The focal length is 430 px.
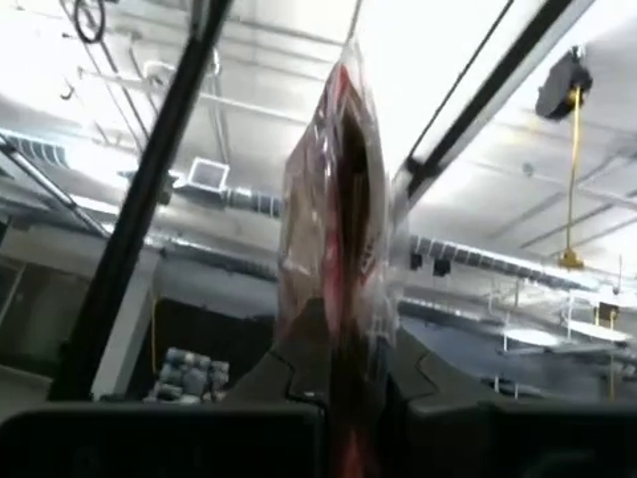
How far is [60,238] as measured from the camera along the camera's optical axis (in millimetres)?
4030

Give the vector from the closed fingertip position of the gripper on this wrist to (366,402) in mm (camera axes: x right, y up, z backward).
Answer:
(5, -9, 37)

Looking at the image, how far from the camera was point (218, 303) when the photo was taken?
13.521ft

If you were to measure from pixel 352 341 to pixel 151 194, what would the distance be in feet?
1.639

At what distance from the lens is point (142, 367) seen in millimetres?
3839

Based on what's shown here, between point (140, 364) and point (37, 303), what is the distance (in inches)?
44.90

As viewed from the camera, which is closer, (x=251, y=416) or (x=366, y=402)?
(x=251, y=416)

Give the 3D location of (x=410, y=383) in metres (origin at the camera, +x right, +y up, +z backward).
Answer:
(0.014, -0.021, -0.064)

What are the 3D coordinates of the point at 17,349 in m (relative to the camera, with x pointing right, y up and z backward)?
(-2.758, -1.018, -3.706)

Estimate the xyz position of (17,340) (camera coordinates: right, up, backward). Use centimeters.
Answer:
(-277.1, -93.6, -372.3)

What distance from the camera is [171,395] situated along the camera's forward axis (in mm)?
2360

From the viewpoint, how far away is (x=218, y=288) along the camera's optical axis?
13.642 feet

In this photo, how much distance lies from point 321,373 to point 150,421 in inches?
1.43

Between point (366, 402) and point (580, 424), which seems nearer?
point (580, 424)

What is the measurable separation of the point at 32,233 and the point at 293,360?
475.6 cm

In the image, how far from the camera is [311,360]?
0.232 ft

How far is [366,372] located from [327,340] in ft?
0.034

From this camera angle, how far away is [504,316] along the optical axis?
433.4cm

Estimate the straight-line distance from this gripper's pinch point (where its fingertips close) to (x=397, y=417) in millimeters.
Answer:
49

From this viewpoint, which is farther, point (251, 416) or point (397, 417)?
point (397, 417)

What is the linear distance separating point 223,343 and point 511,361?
3148mm

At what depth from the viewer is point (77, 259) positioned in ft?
13.335

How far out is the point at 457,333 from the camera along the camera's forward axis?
4.858m
